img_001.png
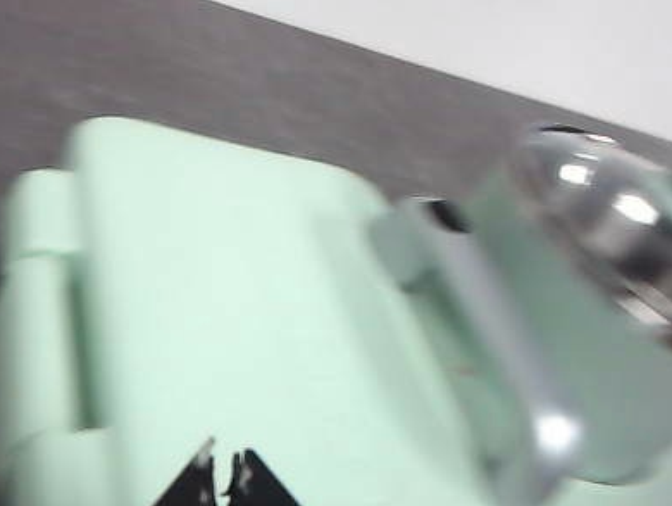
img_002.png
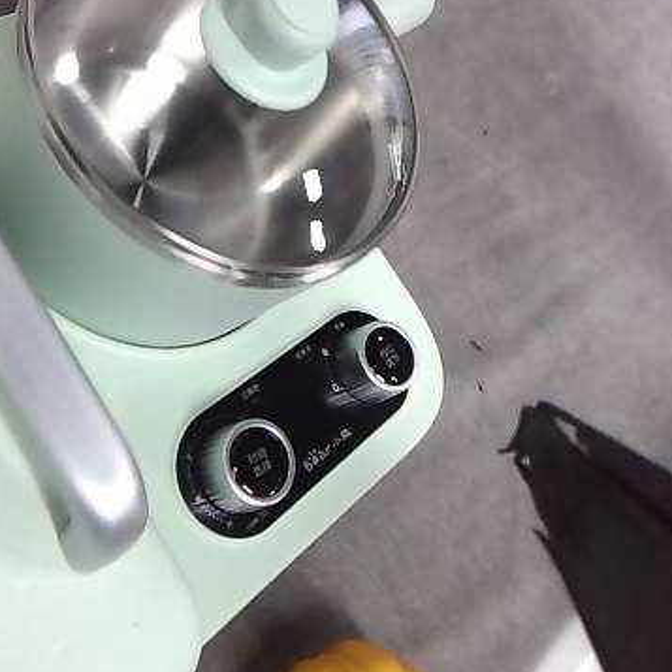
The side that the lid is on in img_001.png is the right.
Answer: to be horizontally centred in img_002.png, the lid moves right.
